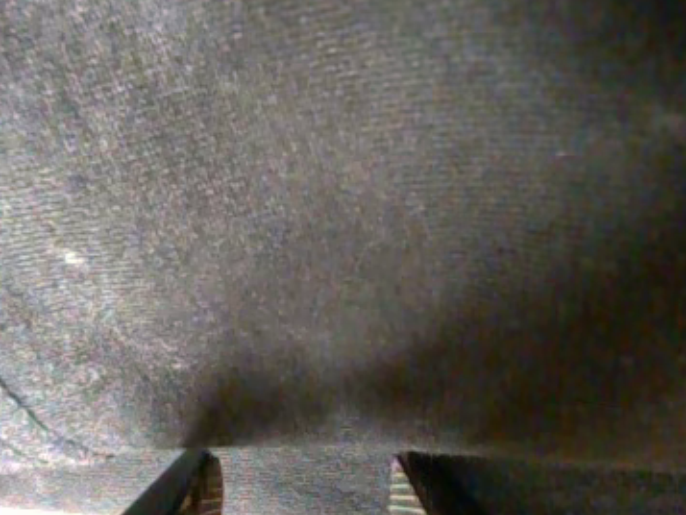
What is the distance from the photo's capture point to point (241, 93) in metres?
0.071

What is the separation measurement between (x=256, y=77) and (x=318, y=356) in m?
0.041

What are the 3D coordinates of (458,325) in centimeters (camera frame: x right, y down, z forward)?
(1.5, 0.9, 8.4)

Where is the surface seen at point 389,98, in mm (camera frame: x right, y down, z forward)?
(5, -17, 69)

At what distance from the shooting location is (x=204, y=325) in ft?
0.298

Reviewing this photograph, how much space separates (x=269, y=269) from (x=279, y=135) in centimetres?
2.0

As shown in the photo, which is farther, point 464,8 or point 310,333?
point 310,333

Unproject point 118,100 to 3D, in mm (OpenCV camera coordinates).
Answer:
(-27, -19, 73)

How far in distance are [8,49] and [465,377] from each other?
72 millimetres

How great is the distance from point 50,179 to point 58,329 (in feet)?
0.088

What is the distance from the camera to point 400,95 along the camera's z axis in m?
0.069

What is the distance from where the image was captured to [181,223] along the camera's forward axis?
82 millimetres

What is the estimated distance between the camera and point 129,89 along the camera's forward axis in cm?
7.2

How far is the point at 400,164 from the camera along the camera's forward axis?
0.073m

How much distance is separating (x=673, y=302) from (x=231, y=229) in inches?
2.19

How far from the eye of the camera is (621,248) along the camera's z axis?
0.075 metres

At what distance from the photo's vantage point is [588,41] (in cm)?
6.3

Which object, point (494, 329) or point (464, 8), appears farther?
point (494, 329)

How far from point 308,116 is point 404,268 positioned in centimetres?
2.3

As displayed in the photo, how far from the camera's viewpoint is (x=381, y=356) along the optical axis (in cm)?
8.9
